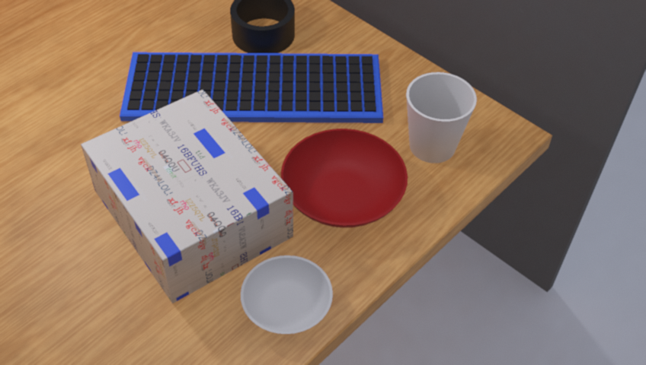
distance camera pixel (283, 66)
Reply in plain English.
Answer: The picture puts pixel (283, 66) at a depth of 118.2 centimetres.
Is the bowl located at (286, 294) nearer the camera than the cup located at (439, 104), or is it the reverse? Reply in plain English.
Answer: In this photo, of the bowl located at (286, 294) and the cup located at (439, 104), the one closer to the camera is the bowl.
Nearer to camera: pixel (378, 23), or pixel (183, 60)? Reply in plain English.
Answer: Comparing pixel (378, 23) with pixel (183, 60), the nearer to the camera is pixel (183, 60).
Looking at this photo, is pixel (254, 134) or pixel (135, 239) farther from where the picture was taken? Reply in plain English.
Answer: In this photo, of pixel (254, 134) and pixel (135, 239), the more distant one is pixel (254, 134).
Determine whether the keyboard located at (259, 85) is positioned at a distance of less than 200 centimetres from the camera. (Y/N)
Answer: Y
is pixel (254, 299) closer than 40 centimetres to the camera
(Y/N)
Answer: N
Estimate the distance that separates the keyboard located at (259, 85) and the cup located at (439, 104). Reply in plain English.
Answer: distance from the keyboard located at (259, 85) to the cup located at (439, 104) is roughly 25.2 centimetres
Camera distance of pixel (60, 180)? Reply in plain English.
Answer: The picture puts pixel (60, 180) at a depth of 106.1 centimetres.
